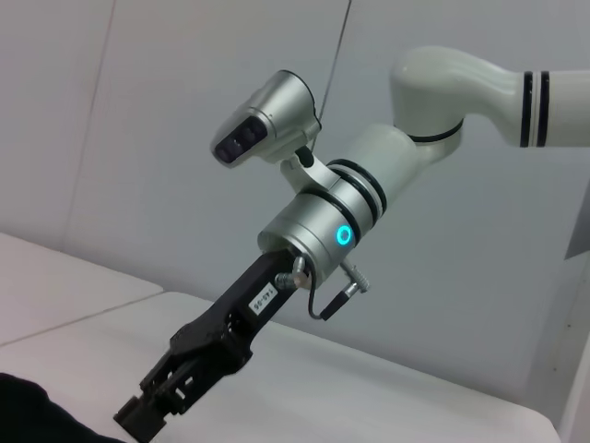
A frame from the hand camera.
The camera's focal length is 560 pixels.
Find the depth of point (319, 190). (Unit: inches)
Approximately 18.3 inches.
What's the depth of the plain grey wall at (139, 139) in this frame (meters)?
Approximately 0.937 meters.
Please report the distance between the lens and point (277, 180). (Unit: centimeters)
Approximately 88.9 centimeters.
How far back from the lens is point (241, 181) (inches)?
Approximately 35.5 inches.
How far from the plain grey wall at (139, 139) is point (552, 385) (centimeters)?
Approximately 167.8 centimeters.
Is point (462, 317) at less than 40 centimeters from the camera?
Nope.
